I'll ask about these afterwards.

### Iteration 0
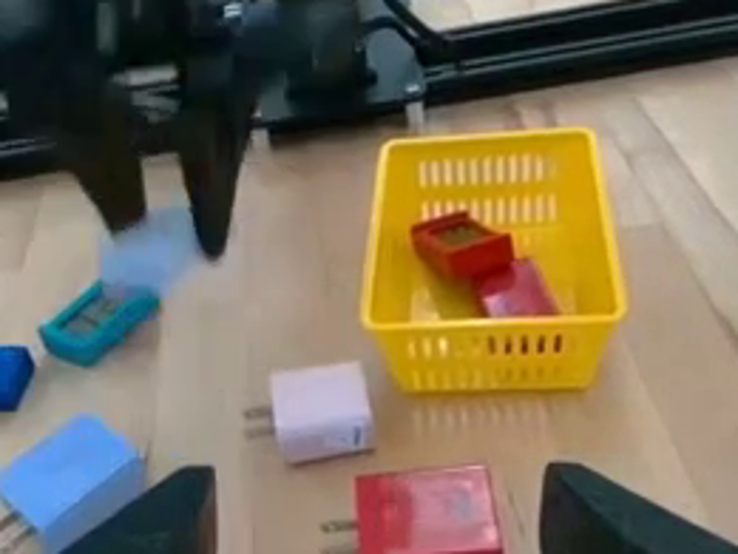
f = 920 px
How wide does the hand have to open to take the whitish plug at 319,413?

Roughly 4.3 cm.


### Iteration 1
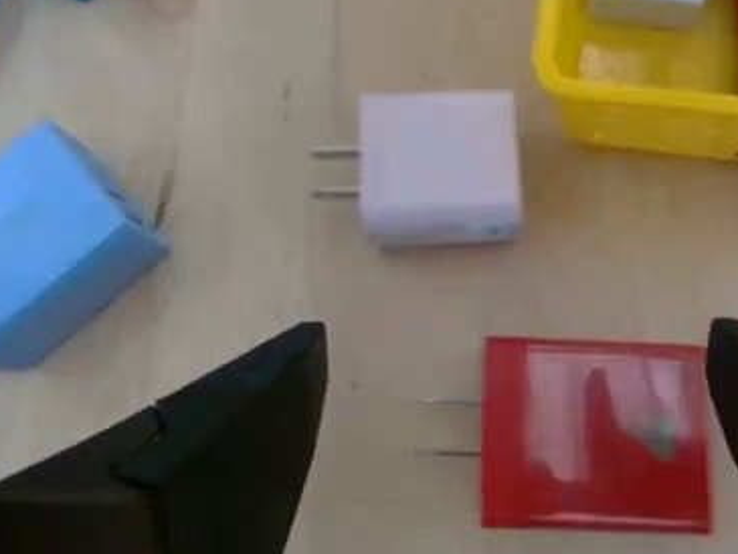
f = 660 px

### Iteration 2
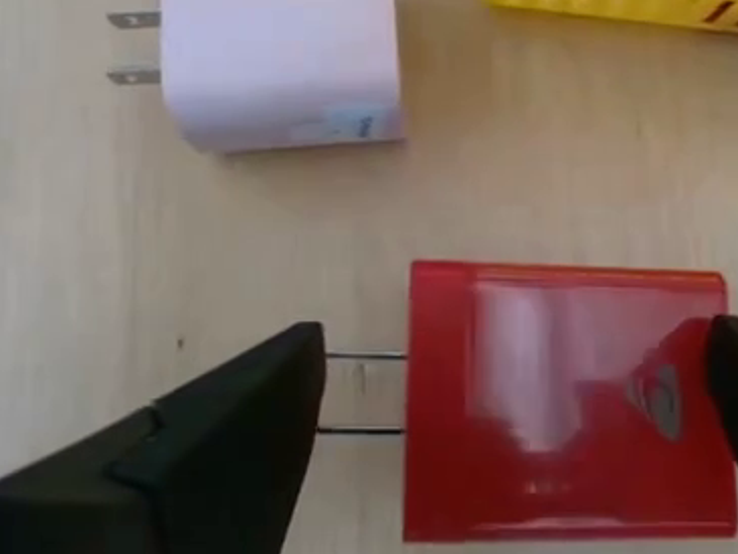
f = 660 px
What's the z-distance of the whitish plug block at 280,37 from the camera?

11.2 cm from the camera.

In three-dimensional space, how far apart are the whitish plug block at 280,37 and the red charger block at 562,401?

Somewhere around 7.7 cm.

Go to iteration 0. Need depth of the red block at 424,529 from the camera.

It's roughly 35.8 cm from the lens.

